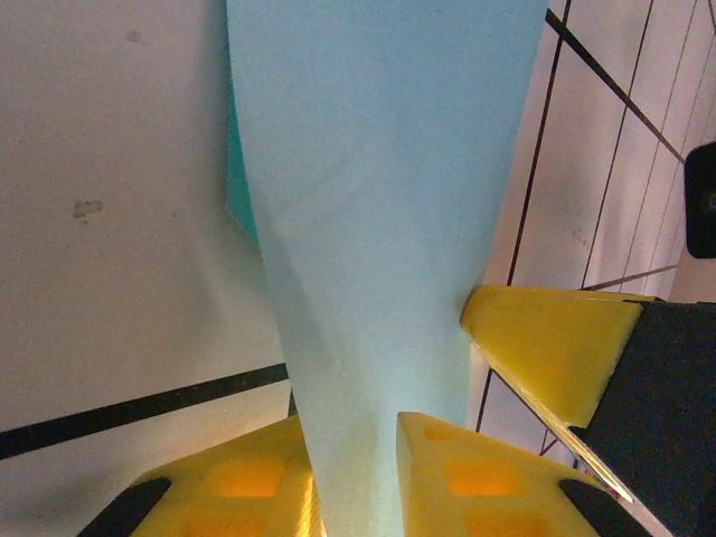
I need the actual distance from pixel (314,389) to pixel (376,18), not the on-screen one.
a. 0.076 metres b. 0.035 metres
a. 0.076 metres
What is the depth value of pixel (647,384)?
a. 0.102 metres b. 0.179 metres
a. 0.102 metres
Pixel (488,165) is how far from the camera?
a. 0.263 metres b. 0.133 metres
b. 0.133 metres
Estimate the camera's range to pixel (199,292).
a. 0.106 metres b. 0.073 metres
b. 0.073 metres
Distance of pixel (497,470) from camera < 0.04 metres?
a. Yes b. No
b. No
